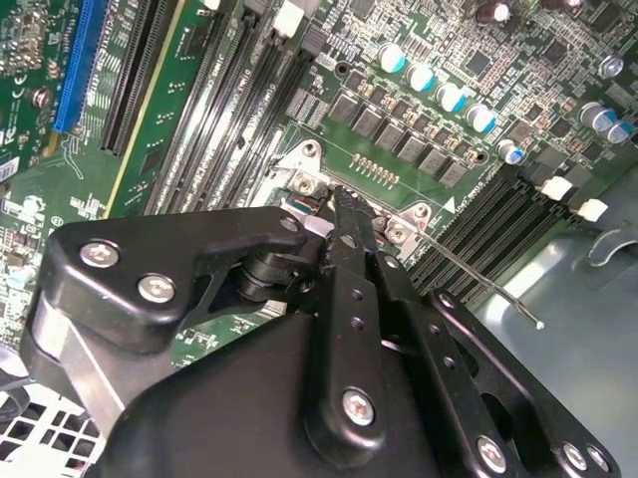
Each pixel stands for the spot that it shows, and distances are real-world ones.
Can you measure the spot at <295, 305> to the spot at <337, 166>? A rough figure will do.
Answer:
About 0.07m, straight-line.
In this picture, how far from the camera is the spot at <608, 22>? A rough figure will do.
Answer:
Close to 0.13m.
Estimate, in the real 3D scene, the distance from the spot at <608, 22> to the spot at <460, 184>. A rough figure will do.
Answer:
Roughly 0.07m in a straight line.
